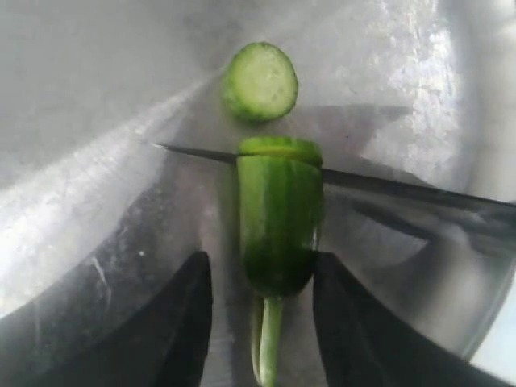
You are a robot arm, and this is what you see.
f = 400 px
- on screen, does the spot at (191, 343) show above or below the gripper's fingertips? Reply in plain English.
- In the photo, the spot at (191, 343) is below the gripper's fingertips.
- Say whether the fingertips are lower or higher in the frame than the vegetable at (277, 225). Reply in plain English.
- In the frame, the fingertips appear lower than the vegetable at (277, 225).
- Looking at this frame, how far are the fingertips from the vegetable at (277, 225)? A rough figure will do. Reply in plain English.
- Measured at the fingertips, my distance to the vegetable at (277, 225) is 2 centimeters.
